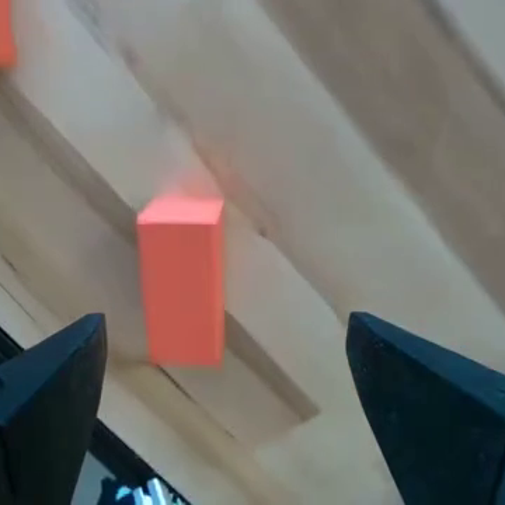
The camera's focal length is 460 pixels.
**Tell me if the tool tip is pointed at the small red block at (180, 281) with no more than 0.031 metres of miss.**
yes

